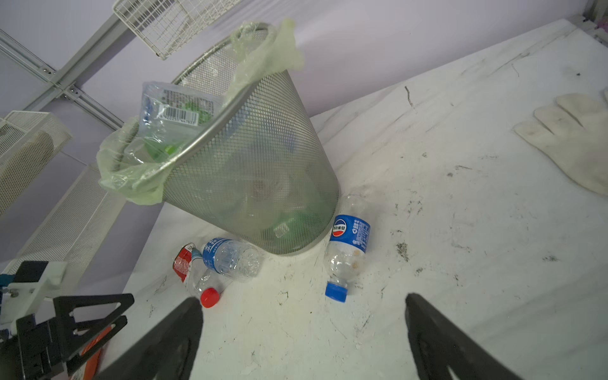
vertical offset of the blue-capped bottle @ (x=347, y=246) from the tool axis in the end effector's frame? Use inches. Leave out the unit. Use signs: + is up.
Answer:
-5.0
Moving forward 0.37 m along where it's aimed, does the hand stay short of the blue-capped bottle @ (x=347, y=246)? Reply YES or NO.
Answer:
NO
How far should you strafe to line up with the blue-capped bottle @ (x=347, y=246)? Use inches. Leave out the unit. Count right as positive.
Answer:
+2.8
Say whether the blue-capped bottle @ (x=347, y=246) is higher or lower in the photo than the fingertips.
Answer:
higher
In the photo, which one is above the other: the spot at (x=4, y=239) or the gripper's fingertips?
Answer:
the spot at (x=4, y=239)
